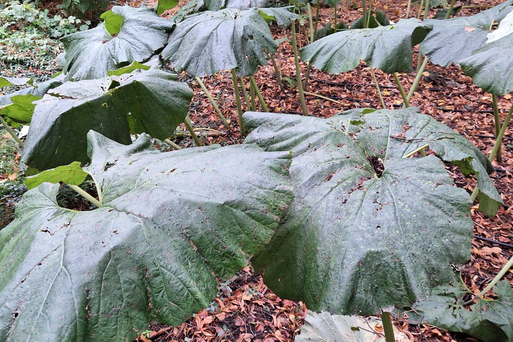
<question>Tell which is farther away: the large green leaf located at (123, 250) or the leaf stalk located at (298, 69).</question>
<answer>The leaf stalk</answer>
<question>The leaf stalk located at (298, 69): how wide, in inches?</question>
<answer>Roughly 0.7 in</answer>
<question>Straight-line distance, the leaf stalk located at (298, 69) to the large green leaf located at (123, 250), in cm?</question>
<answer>Roughly 146.4 cm</answer>
